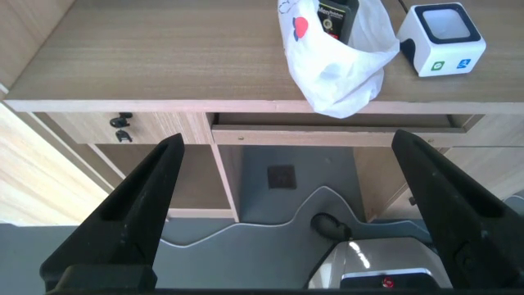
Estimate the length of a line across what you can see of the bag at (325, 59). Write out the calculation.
Physical size ~ 14.5 cm
Opposite edges: (287, 59), (391, 59)
Size in pixels = 391 - 287 = 104 px
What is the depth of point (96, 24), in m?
0.523
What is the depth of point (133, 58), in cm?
46.8
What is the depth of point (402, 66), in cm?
45.5
